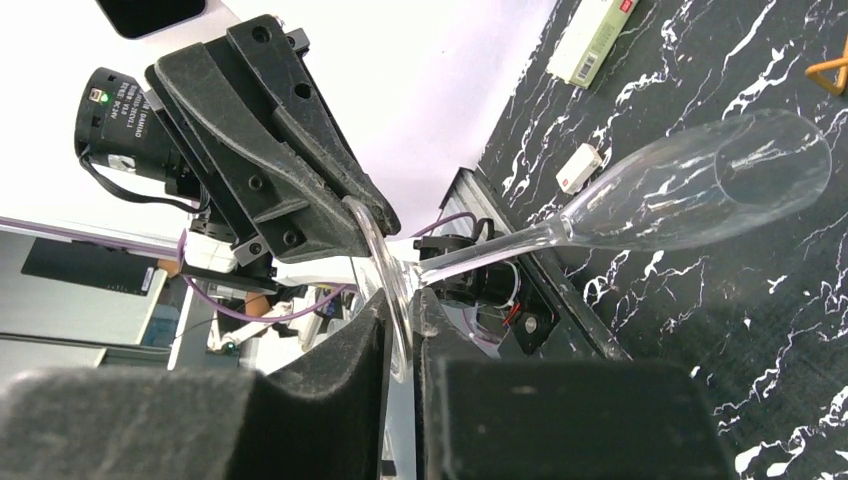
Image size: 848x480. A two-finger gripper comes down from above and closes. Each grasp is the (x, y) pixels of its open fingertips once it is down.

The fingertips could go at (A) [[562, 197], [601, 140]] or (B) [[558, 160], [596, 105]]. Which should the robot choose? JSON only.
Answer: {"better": "A", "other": "misses"}

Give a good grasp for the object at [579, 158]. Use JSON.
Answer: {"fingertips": [[557, 190], [609, 147]]}

